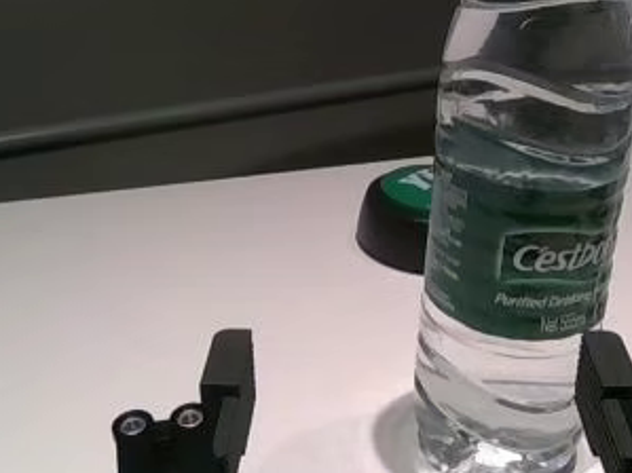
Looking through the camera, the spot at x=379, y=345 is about 0.40 m away.
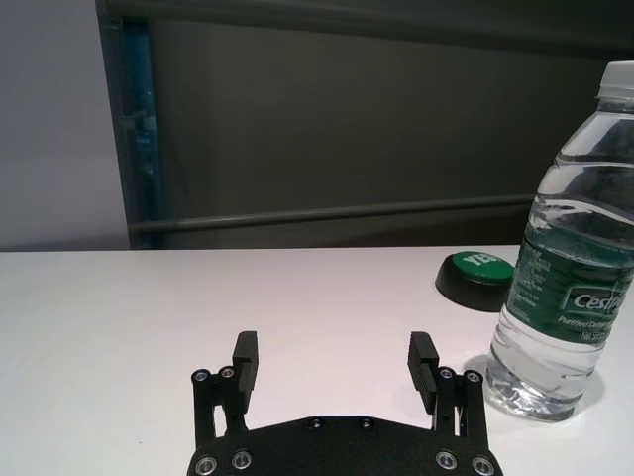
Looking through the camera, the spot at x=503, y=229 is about 1.16 m away.
